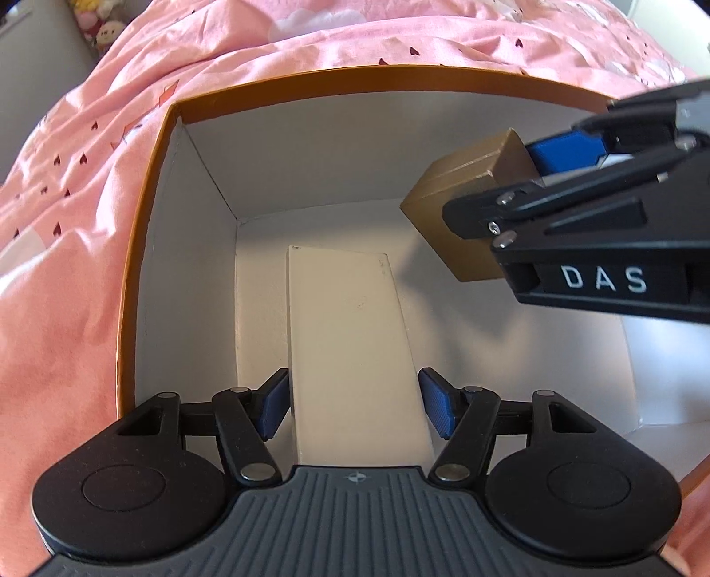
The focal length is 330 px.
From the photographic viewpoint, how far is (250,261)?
219mm

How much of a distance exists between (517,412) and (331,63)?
0.328m

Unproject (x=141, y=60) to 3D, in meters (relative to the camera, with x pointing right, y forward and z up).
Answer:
(-0.302, 0.301, 0.331)

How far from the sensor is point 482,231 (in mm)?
125

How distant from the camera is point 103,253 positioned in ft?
0.657

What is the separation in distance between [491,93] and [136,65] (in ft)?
1.517

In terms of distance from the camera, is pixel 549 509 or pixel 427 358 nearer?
pixel 549 509

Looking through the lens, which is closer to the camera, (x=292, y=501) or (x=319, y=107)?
(x=292, y=501)

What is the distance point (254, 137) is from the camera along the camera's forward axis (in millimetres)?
163

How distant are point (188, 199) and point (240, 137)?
0.045 m

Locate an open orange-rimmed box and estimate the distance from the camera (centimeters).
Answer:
(147, 248), 10.8 centimeters

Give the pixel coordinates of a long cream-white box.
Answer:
(350, 346)

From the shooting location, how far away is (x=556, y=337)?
204mm

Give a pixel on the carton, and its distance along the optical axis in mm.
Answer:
(435, 216), 154 mm

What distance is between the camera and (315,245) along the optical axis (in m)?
0.224

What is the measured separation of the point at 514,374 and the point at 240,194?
21.7cm

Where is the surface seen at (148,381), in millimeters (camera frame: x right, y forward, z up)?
(-73, 98, -30)

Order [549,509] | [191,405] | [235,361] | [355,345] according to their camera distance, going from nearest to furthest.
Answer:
[549,509]
[191,405]
[355,345]
[235,361]

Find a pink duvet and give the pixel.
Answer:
(71, 248)

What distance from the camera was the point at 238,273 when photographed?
8.53 inches

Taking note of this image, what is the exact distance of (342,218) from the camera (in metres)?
0.232
